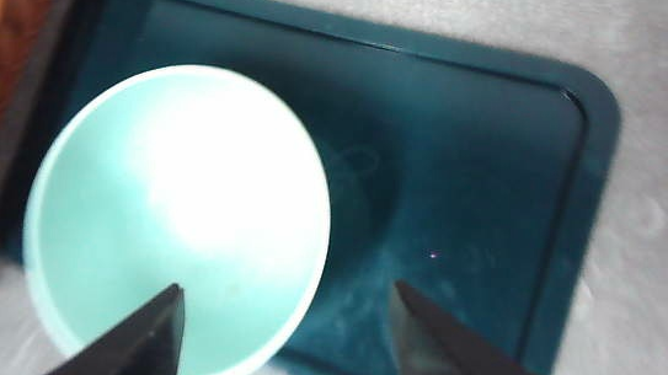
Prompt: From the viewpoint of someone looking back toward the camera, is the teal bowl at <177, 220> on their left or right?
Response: Right.

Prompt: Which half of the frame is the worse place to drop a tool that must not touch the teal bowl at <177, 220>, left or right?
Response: Left.

